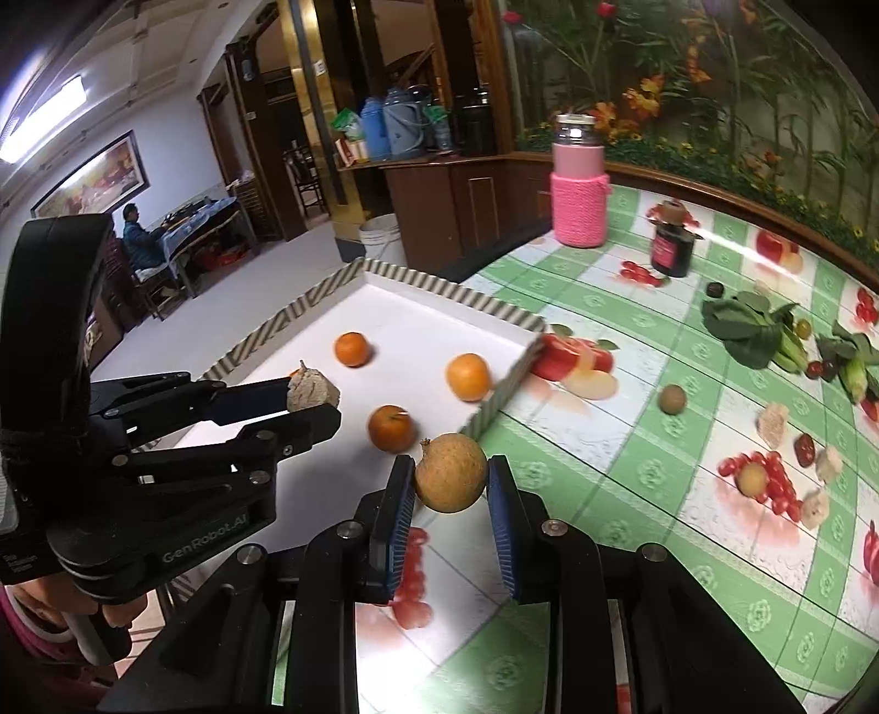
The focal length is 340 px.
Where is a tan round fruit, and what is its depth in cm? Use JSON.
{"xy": [450, 472], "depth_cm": 10.6}
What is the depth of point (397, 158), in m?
1.314
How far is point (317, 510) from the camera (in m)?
0.201
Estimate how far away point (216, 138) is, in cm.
276.2
